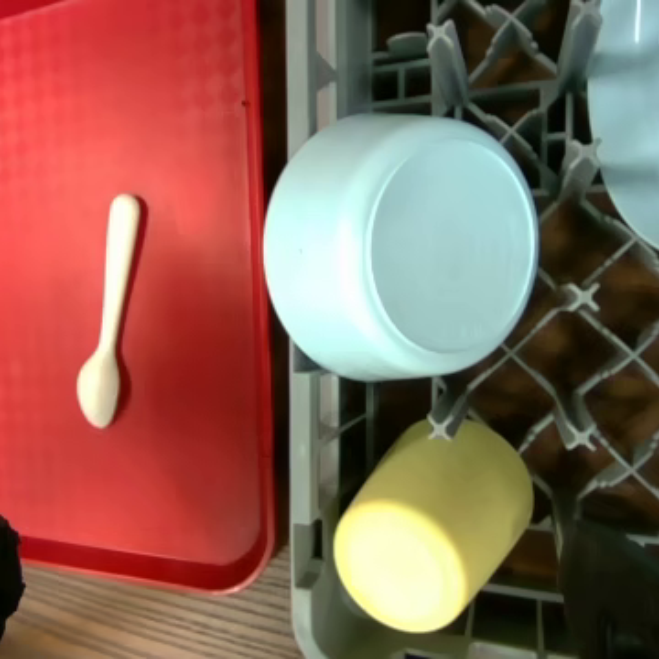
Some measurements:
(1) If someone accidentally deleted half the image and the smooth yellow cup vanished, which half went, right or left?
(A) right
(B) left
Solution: (A) right
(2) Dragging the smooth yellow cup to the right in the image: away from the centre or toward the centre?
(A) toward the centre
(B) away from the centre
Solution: (B) away from the centre
